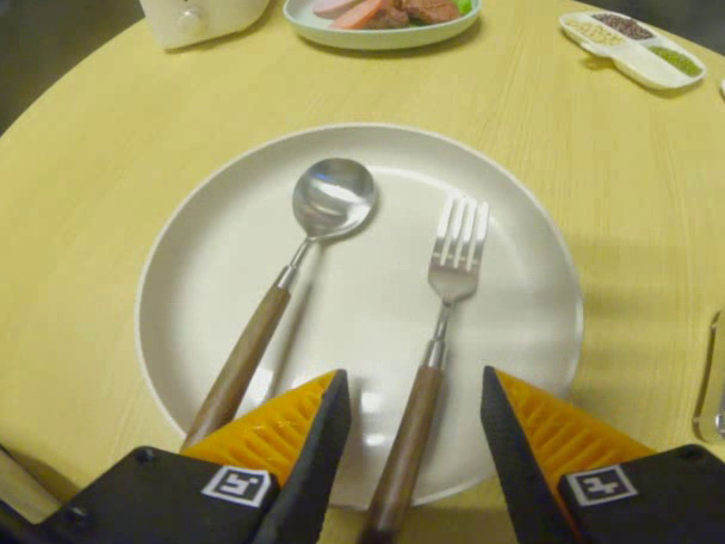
Input: Range to the point at 683,453? A rough figure will do.
Output: 60 millimeters
Input: Of the point at 209,379 and the point at 265,430, is the latter farther from the camera?
Output: No
Input: How far away from the viewer does the point at 255,278 sit? A rough figure will do.
Output: 208 millimeters
